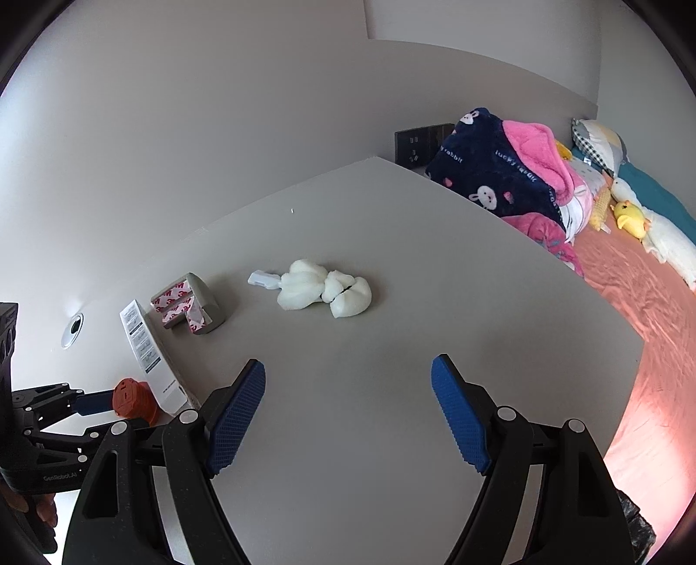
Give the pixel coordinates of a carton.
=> (148, 352)
